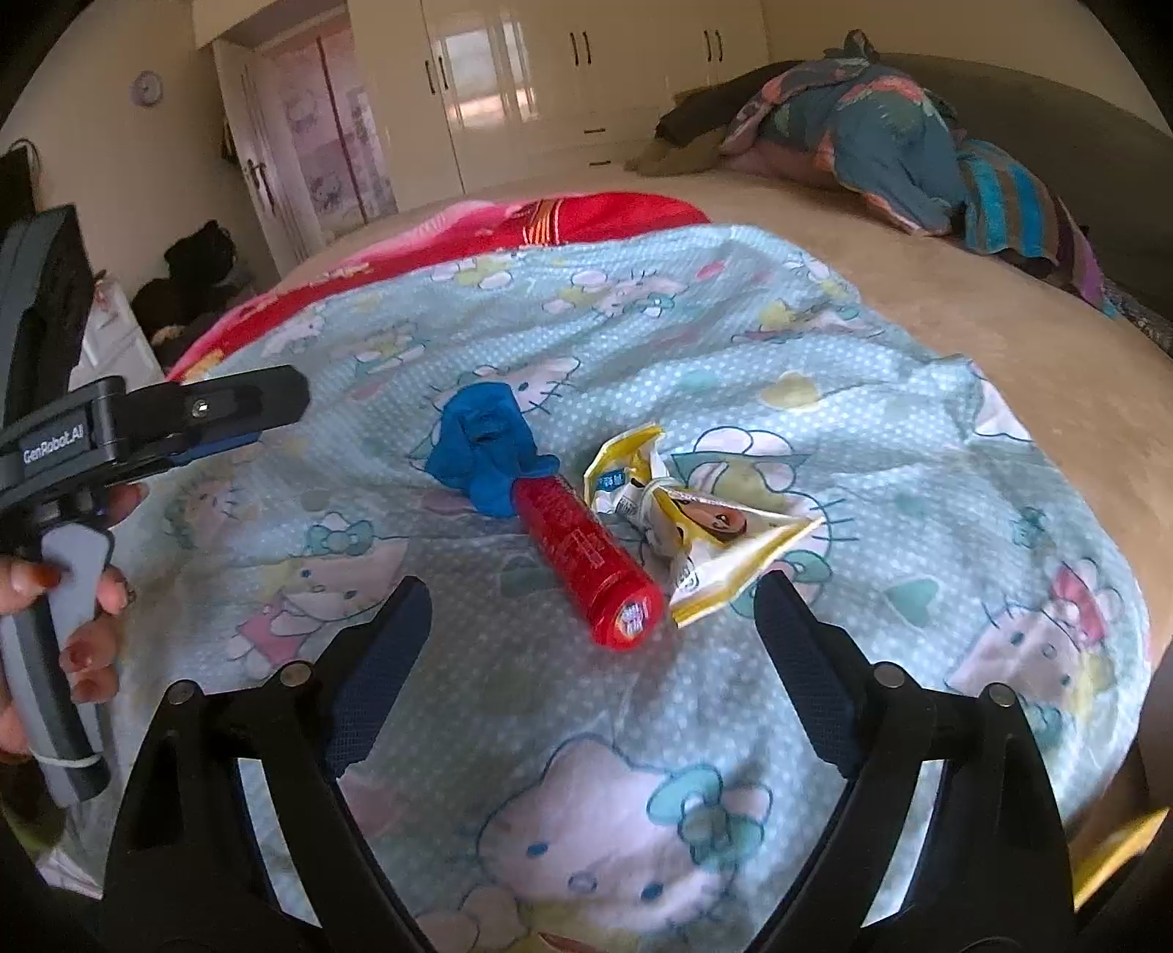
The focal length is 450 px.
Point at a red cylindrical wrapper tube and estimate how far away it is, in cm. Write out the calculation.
Pixel: (586, 561)
Opposite edges: (556, 576), (615, 541)
Apparent span = √((615 − 556)² + (576 − 541)²) = 69 px
Actual span ≈ 2.8 cm
Depth = focal length × actual span ÷ apparent span = 450 × 2.8 ÷ 69 = 18.3 cm
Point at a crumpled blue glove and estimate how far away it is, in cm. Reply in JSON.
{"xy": [480, 455], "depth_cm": 20.8}
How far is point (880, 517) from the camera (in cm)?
17.9
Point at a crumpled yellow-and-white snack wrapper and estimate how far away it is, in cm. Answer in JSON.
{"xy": [689, 528], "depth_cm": 18.0}
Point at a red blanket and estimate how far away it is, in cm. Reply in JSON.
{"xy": [586, 217], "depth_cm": 53.9}
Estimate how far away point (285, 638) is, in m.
0.172
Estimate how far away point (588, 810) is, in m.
0.116
